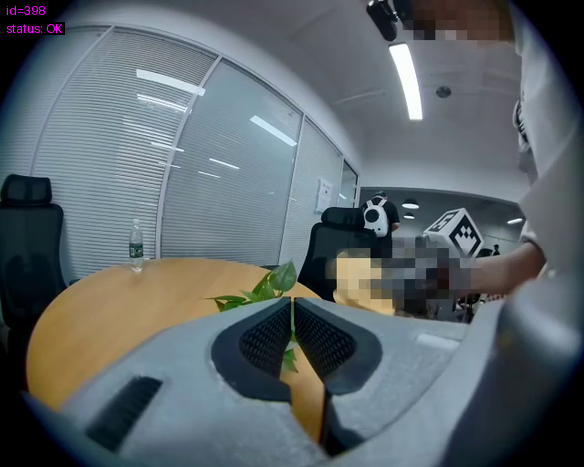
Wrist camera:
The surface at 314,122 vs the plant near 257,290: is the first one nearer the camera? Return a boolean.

False

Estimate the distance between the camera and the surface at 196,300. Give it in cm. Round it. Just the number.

39

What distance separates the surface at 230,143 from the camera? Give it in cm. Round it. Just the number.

94

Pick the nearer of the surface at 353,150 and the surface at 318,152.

surface at 318,152

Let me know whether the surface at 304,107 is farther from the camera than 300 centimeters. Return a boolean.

False

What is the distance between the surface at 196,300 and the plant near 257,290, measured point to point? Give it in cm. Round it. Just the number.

33

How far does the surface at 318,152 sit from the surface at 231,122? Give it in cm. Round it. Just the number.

123

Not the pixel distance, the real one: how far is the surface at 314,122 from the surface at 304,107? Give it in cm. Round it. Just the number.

24

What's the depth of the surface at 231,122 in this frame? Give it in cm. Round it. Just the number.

89

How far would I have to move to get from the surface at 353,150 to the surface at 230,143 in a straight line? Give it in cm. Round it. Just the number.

266

